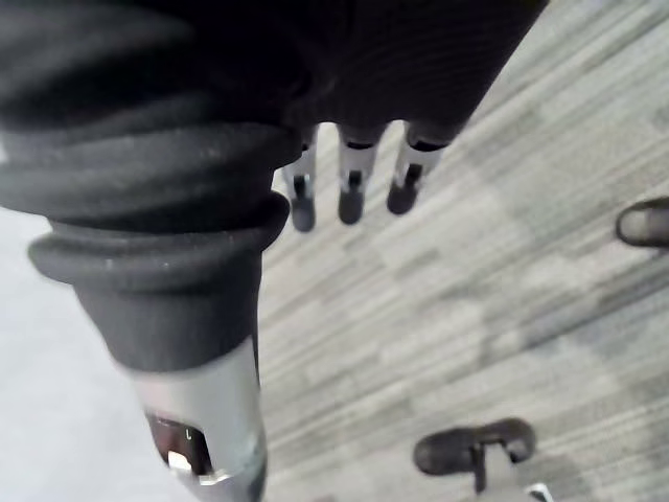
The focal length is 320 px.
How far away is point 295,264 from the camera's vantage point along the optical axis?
2.262 feet

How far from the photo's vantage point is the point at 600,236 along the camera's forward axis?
459 mm

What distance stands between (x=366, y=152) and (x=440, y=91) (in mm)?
63

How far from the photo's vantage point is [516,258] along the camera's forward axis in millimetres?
498

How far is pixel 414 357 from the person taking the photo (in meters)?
0.549

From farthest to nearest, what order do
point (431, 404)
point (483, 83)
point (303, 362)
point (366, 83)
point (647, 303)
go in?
point (303, 362), point (431, 404), point (647, 303), point (483, 83), point (366, 83)

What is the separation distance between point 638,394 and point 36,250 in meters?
0.618

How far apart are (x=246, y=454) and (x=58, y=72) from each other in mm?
100

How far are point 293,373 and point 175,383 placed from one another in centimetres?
63.2

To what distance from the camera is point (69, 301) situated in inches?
24.87

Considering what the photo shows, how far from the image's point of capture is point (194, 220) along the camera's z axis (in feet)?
0.174

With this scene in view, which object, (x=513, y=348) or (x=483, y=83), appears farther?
(x=513, y=348)

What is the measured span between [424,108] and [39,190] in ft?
0.261

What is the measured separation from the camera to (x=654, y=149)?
441 mm

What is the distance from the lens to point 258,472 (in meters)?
0.104

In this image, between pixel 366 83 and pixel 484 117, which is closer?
pixel 366 83

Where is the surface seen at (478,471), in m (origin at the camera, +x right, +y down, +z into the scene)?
(0.233, 0.333, 0.498)

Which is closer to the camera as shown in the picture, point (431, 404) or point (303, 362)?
point (431, 404)

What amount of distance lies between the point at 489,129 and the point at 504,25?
21.87 inches

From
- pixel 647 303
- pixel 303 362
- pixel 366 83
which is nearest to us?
pixel 366 83

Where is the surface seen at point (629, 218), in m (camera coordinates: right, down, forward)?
(0.419, -0.057, 0.445)

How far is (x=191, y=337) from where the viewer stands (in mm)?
72

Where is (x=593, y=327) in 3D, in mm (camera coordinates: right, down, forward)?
(371, 97, 449)
